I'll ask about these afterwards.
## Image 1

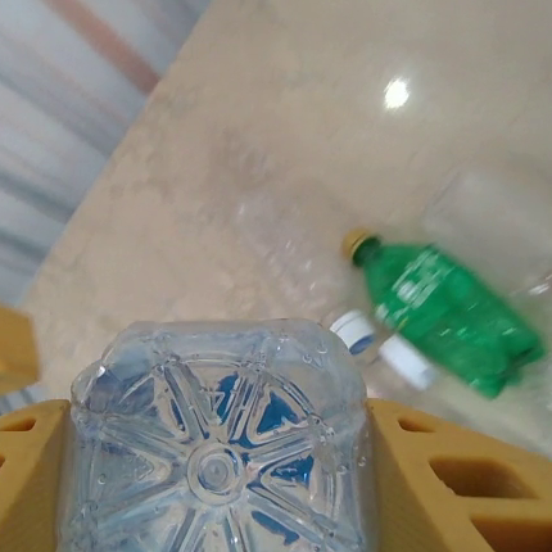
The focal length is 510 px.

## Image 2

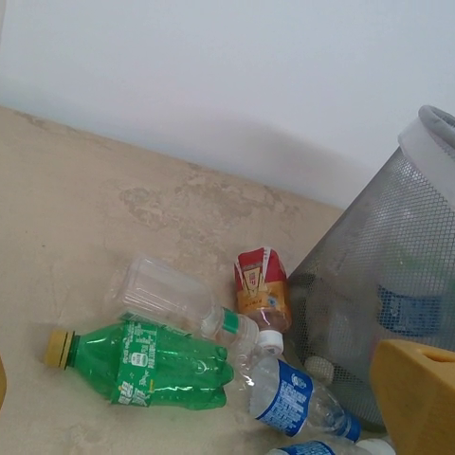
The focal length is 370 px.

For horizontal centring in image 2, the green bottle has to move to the right.
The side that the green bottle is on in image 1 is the right.
